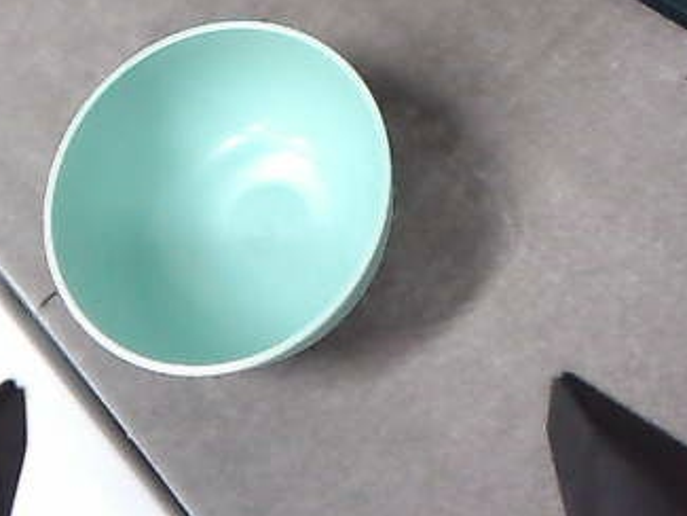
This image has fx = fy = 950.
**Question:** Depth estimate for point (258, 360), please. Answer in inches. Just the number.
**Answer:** 11.1

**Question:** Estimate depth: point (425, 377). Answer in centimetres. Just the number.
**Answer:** 32.7

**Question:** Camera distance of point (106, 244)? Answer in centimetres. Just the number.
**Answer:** 33.0

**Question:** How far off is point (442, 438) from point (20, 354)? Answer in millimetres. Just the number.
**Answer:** 167

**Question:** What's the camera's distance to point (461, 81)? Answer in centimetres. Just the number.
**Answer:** 35.1

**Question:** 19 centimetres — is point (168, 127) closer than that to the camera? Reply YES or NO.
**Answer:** NO

